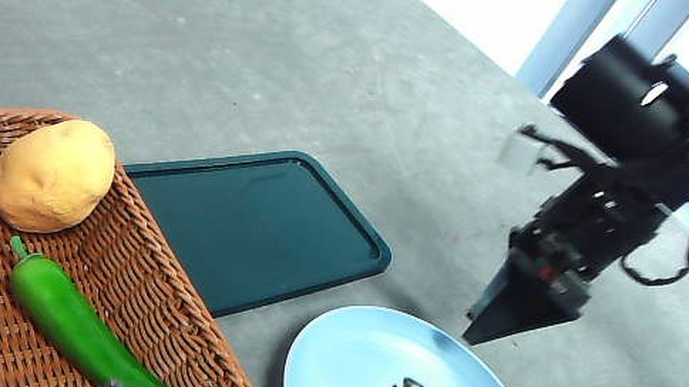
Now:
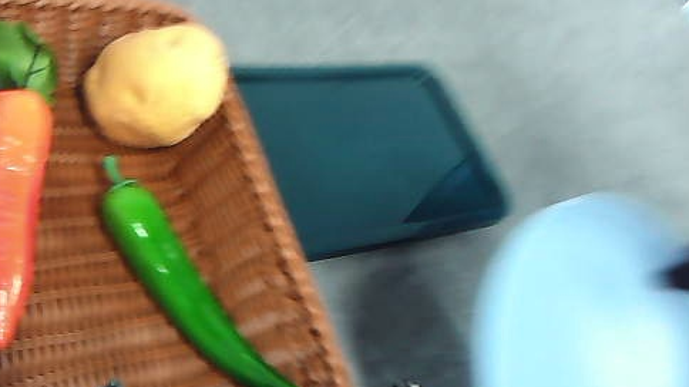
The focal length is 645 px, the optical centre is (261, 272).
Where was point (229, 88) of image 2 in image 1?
[121, 172]
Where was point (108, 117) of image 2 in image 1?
[13, 204]
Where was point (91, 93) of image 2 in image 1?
out of view
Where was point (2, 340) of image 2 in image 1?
out of view
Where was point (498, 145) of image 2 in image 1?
[375, 209]
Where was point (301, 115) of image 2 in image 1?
[194, 199]
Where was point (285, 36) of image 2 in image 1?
[173, 139]
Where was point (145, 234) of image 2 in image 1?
[54, 296]
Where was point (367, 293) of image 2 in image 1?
[273, 339]
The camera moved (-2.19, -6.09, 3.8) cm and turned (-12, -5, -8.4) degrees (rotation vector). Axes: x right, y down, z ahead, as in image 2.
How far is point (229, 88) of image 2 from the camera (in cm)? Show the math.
In image 1: (121, 172)
Lens distortion: small
Corrected for the turn = (121, 172) rotated by (12, 5, 8.4) degrees = (199, 13)
Disparity in y = 13 - 88 = -75 px
Pixels from centre = 13 - 272 = -259 px
Depth = (focal length * move down - pixels from centre * move ahead) / disparity = (645 * (-6.09) - (-259) * 3.8) / (-75) = (-3928.05 - (-984.2)) / (-75) = -2943.85 / (-75) = 39.3 cm
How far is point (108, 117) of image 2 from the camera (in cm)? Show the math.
In image 1: (13, 204)
Lens distortion: small
Corrected for the turn = (13, 204) rotated by (12, 5, 8.4) degrees = (88, 34)
Disparity in y = 34 - 117 = -83 px
Pixels from centre = 34 - 272 = -238 px
Depth = (focal length * move down - pixels from centre * move ahead) / disparity = (645 * (-6.09) - (-238) * 3.8) / (-83) = (-3928.05 - (-904.4)) / (-83) = -3023.65 / (-83) = 36.4 cm
